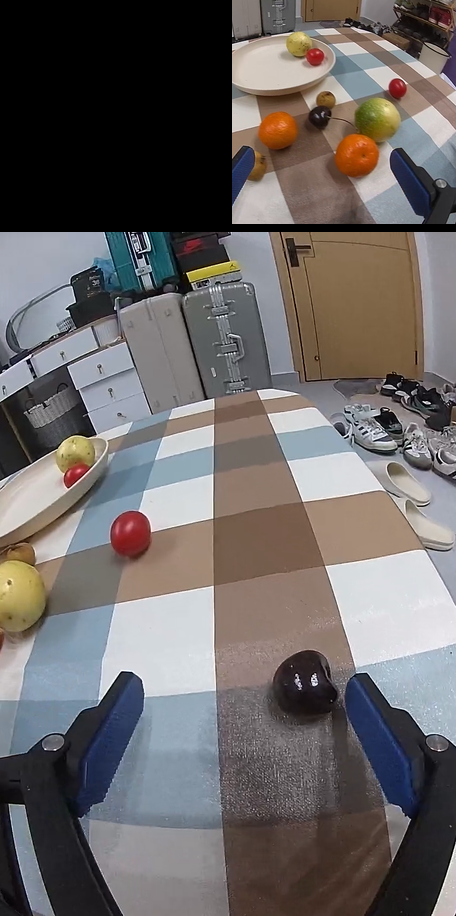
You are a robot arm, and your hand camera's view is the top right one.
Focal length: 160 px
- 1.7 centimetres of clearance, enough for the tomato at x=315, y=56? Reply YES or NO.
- NO
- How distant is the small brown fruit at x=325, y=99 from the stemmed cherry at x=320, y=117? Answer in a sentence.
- The direct distance between the stemmed cherry at x=320, y=117 and the small brown fruit at x=325, y=99 works out to 3.2 centimetres.
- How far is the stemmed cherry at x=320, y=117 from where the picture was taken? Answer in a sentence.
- The z-distance from the camera to the stemmed cherry at x=320, y=117 is 21.8 centimetres.
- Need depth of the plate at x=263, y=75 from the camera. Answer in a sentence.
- The image puts the plate at x=263, y=75 at a depth of 31.5 centimetres.
